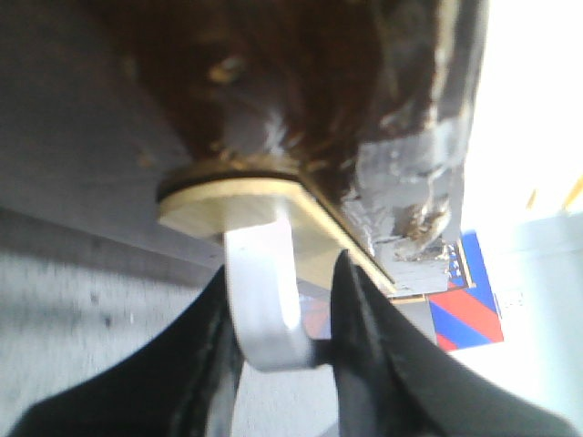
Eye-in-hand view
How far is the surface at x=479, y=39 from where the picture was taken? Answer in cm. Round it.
Roughly 6 cm.
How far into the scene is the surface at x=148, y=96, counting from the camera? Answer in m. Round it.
Roughly 0.06 m.
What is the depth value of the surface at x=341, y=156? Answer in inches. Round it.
Roughly 3 in.
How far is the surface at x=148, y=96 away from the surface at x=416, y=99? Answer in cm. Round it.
Roughly 4 cm.
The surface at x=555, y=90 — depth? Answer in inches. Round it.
Roughly 4 in.
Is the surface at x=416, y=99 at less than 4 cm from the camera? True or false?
False.
